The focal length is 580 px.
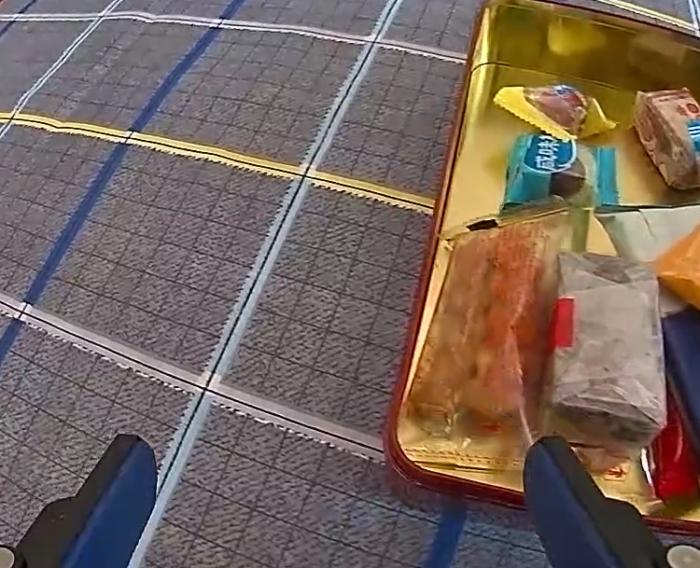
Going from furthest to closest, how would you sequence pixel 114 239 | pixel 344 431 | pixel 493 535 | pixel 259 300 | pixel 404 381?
pixel 114 239
pixel 259 300
pixel 344 431
pixel 493 535
pixel 404 381

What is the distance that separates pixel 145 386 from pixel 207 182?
10.3cm

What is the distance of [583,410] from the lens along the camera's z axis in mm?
149

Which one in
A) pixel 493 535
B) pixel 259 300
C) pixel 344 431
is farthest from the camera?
pixel 259 300

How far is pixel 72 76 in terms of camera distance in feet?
1.060

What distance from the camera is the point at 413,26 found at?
0.319 metres

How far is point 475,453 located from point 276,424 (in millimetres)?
74

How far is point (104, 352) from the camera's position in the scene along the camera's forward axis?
22.4 centimetres

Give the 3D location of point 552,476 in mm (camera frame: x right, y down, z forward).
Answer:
(37, 35, 96)

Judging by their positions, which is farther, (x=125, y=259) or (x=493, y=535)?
(x=125, y=259)

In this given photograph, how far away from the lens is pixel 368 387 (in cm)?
21.2

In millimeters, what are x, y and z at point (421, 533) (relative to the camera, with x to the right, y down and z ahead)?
(25, 85, 183)

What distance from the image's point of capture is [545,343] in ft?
0.575

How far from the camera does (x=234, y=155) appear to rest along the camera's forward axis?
27.4cm

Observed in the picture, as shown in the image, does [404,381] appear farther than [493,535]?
No

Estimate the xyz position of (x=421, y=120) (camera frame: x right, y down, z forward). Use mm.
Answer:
(36, -82, 278)

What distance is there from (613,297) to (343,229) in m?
0.121

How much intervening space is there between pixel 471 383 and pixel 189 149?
7.29 inches

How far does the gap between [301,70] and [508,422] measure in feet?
0.735

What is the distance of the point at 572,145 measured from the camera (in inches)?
8.95

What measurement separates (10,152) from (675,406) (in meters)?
0.359

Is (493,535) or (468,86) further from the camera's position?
(468,86)

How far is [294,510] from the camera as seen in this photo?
0.187 m
